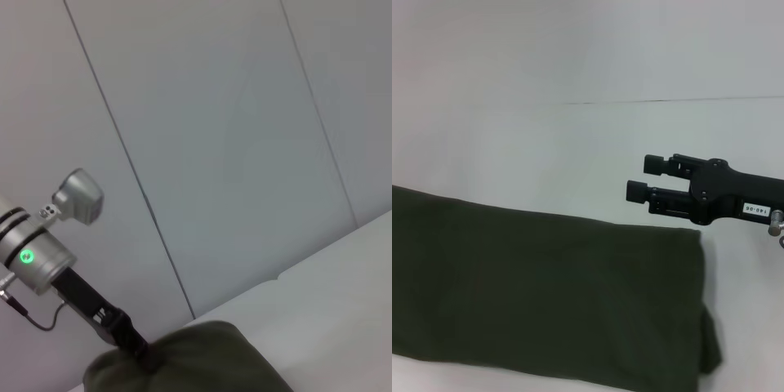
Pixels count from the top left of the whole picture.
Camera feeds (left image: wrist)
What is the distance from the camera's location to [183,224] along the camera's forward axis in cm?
87.1

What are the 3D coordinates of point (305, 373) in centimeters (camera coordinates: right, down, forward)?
(12.2, 19.8, 55.1)

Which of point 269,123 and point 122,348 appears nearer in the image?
point 122,348

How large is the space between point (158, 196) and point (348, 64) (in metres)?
0.474

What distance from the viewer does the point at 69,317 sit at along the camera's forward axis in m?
0.809

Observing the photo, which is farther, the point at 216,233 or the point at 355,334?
the point at 216,233

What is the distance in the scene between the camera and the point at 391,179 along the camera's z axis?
102.5 cm

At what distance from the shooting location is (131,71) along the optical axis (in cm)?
84.7

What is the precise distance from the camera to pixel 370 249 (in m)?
0.837

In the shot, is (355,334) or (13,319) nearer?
(355,334)

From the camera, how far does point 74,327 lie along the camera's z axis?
811 mm

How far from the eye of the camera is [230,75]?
0.906 m

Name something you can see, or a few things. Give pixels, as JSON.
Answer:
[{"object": "shirt", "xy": [194, 359]}]

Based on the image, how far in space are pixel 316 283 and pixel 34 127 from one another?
1.678 feet

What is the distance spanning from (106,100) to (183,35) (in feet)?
0.600

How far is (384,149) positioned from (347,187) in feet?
0.394

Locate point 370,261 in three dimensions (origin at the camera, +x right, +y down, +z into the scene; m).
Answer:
(0.280, 0.105, 0.785)

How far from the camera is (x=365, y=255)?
0.823m
